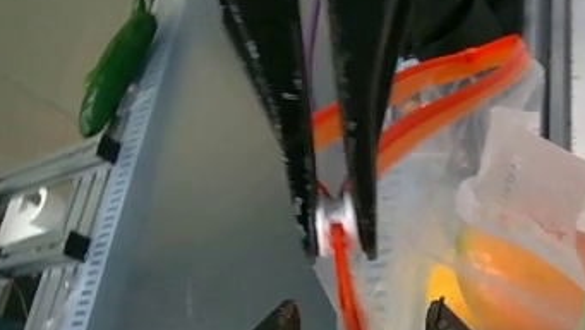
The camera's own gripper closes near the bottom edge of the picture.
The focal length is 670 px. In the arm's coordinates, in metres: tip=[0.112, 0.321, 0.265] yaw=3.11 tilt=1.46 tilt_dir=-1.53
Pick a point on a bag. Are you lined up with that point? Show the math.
Bag: pixel (506, 227)
Going straight down, the gripper lands at: (359, 316)
Offset right in the picture: about 0.006 m
Offset up in the picture: about 0.069 m
Picture right, in the arm's axes = (cos(yaw), sin(yaw)) = (cos(3.11), sin(3.11)) = (-1.000, 0.032)
Picture up, in the arm's axes = (-sin(yaw), cos(yaw)) = (-0.032, -1.000)
Move = offset right * picture right + offset up * picture up = 0.006 * (-1.000, 0.032) + 0.069 * (-0.032, -1.000) = (-0.008, -0.069) m
Target = tip + move = (0.112, 0.321) + (-0.008, -0.069) = (0.104, 0.252) m
Length of the move = sqrt((-0.008)^2 + (-0.069)^2) = 0.069 m
Lined up (within 0.02 m)? 0.069 >= 0.02, so no
